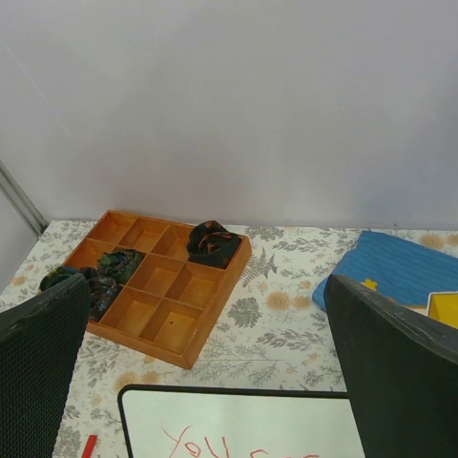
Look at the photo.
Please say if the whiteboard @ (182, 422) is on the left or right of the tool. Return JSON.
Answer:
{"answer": "left"}
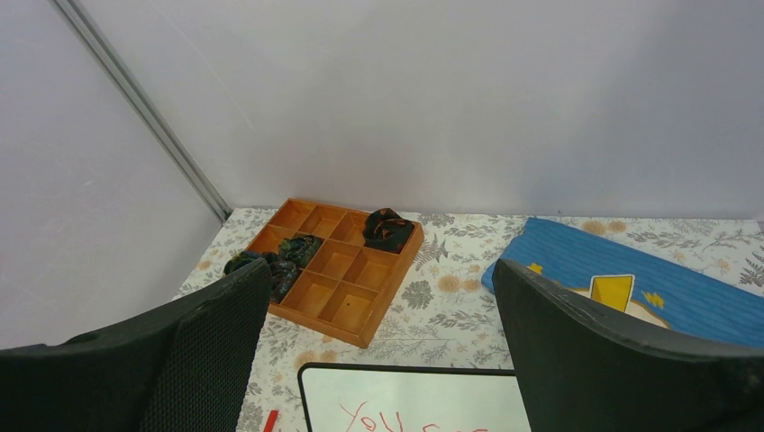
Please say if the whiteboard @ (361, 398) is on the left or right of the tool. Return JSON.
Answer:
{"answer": "left"}
